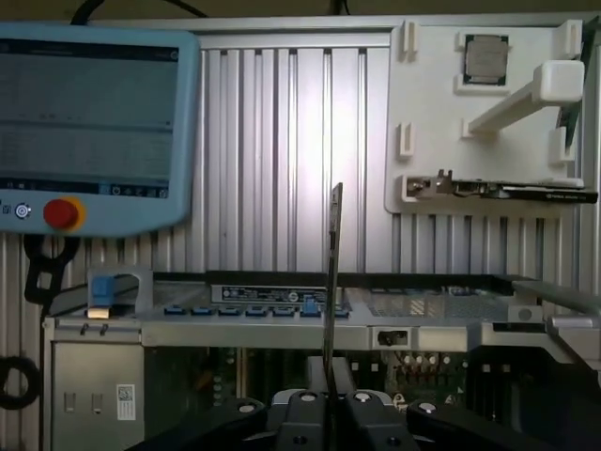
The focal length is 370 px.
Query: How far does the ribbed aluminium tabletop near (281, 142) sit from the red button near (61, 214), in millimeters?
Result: 243 millimeters
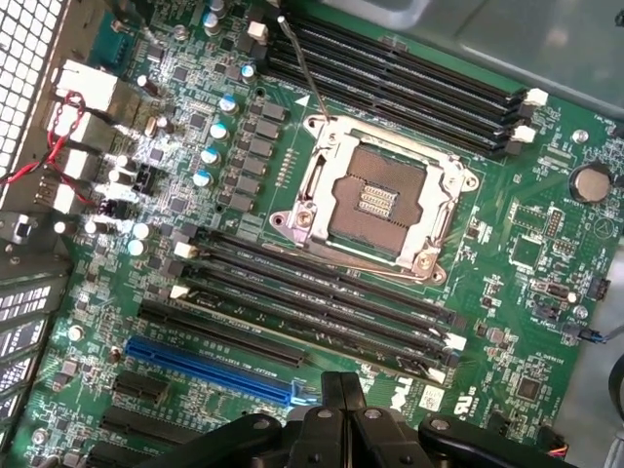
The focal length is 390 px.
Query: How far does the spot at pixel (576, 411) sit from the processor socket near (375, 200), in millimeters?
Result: 174 millimeters
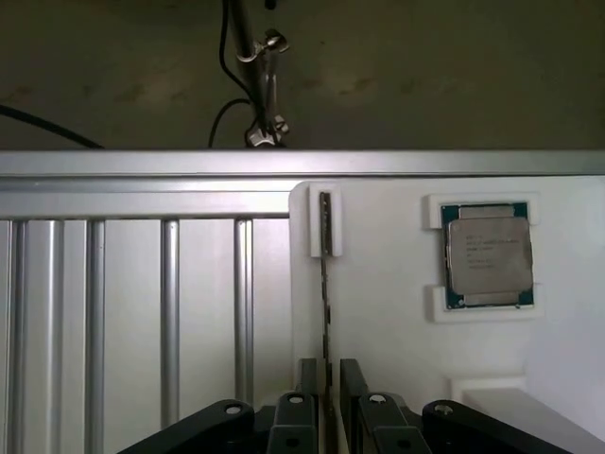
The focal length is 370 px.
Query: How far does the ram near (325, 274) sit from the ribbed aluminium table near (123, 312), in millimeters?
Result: 111 millimeters
